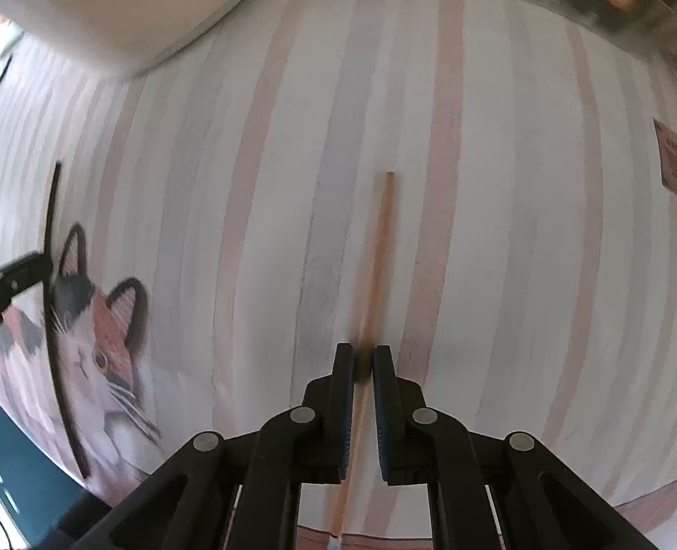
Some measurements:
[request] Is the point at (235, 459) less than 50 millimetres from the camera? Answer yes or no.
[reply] No.
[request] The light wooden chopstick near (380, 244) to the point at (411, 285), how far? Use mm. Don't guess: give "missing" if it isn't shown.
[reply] 20
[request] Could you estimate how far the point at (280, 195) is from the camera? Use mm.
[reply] 126
